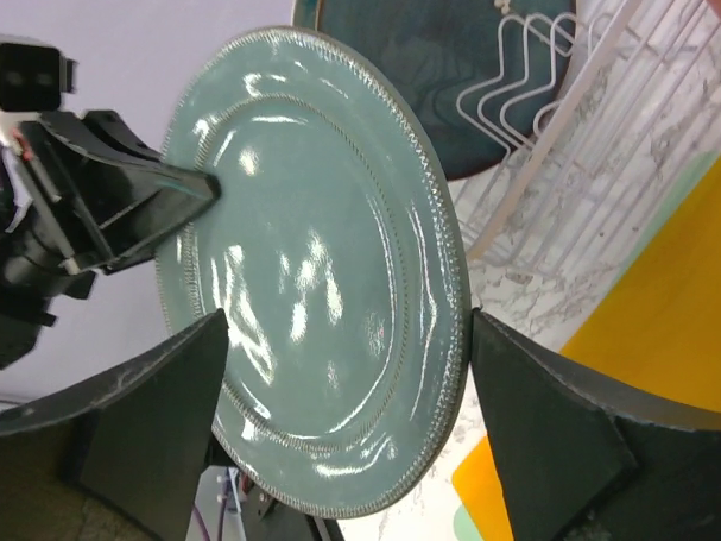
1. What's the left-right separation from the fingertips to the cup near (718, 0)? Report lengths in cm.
18.1 cm to the right, approximately.
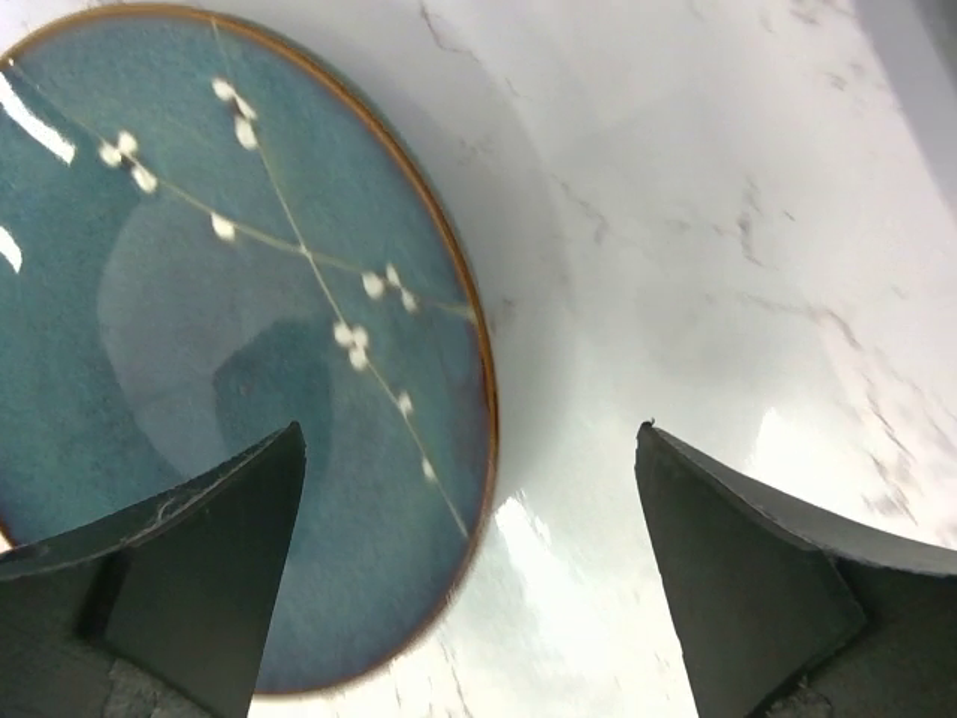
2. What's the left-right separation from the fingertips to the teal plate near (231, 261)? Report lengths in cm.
7.7 cm to the left, approximately.
